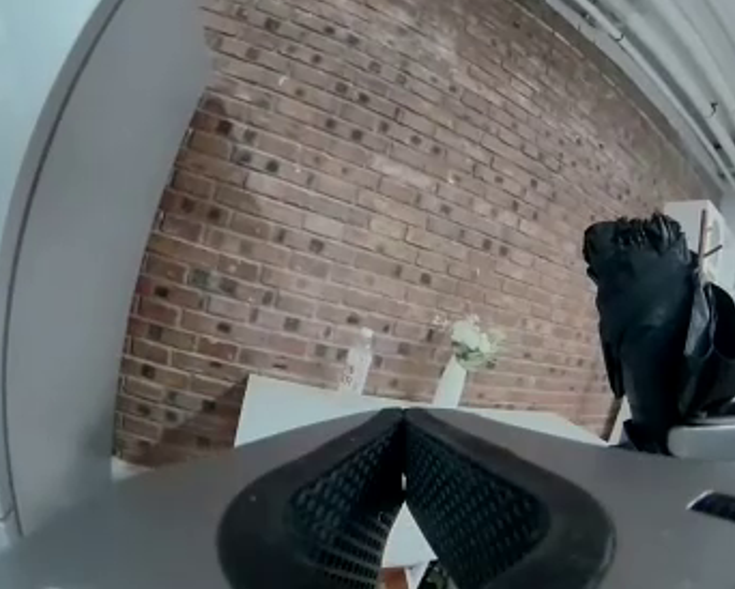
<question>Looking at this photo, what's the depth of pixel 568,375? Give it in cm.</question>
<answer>129.2 cm or so.</answer>
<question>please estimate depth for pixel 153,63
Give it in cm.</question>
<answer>About 39.1 cm.</answer>
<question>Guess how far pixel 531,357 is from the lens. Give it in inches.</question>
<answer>I'd say 47.4 in.</answer>
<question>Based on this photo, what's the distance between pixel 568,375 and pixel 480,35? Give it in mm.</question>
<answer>My estimate is 1465 mm.</answer>
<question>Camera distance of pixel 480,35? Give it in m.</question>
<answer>It's 0.930 m away.</answer>
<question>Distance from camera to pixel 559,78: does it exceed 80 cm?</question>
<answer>yep</answer>
